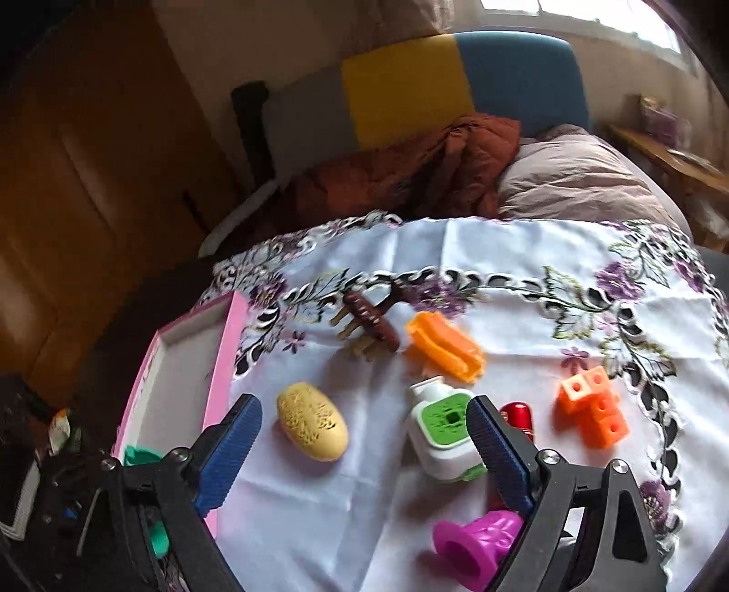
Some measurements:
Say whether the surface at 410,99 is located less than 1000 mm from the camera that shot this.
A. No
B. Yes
B
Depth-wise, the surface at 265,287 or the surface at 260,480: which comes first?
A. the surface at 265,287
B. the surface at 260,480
B
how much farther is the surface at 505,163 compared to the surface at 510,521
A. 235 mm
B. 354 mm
B
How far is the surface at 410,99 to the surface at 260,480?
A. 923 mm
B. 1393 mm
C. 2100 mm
A
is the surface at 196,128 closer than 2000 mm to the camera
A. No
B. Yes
B
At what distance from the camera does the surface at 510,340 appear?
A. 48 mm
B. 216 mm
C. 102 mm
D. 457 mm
B
